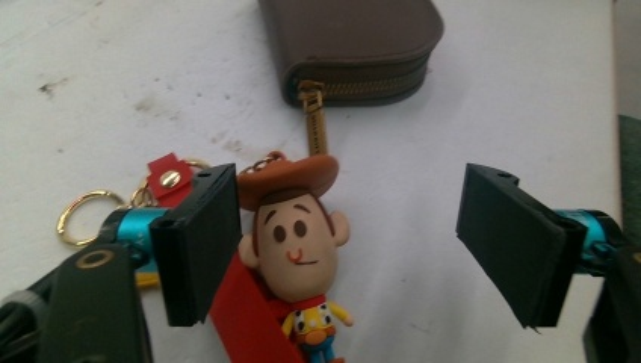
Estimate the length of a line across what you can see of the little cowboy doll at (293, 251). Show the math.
Real span ≈ 5.4 cm
Opposite edges: (290, 161), (298, 344)
Span in pixels = sqrt((298 - 290)^2 + (344 - 161)^2) = 183 px
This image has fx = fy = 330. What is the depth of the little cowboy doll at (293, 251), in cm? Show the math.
Depth = focal length * real span / span in pixels = 330 * 5.4 / 183 = 9.7 cm
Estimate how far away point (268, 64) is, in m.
0.177
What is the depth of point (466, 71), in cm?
18.2
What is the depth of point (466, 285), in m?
0.118
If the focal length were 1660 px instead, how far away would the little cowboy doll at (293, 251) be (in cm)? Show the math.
Depth = focal length * real span / span in pixels = 1660 * 5.4 / 183 = 49.0 cm
